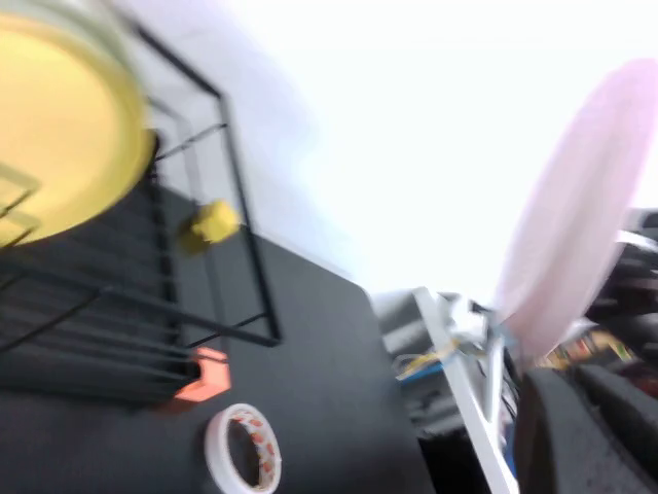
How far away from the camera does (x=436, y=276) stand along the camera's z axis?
126.3 centimetres

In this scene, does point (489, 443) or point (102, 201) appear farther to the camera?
point (489, 443)

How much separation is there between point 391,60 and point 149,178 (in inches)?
12.21

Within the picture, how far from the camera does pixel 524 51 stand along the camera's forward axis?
0.784 m

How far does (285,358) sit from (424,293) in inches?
23.48

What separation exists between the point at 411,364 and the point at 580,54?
27.53 inches

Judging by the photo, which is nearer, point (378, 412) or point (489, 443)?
point (378, 412)

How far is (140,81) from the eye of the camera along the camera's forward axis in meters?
0.404

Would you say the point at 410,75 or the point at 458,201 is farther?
the point at 458,201

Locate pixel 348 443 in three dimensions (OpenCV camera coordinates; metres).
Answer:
(0.031, 0.252, 0.838)

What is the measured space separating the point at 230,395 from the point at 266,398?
0.217ft

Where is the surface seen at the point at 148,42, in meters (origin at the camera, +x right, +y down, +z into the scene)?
(-0.168, -0.203, 0.596)

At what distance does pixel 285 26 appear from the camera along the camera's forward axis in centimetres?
63.1

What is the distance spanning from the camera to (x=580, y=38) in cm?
79.9

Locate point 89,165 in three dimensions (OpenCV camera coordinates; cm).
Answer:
(-15.9, -6.1, 42.2)

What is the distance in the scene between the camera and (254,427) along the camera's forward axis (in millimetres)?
662

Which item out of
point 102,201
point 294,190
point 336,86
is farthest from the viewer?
point 294,190

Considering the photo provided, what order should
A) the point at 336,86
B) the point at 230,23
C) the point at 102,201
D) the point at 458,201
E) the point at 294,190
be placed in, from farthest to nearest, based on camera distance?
the point at 458,201
the point at 294,190
the point at 336,86
the point at 230,23
the point at 102,201

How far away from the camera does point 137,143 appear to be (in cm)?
41.6

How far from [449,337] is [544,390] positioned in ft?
4.040

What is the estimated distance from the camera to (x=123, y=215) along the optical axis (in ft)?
2.119

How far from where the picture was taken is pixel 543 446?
0.307ft

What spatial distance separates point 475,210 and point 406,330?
393 mm
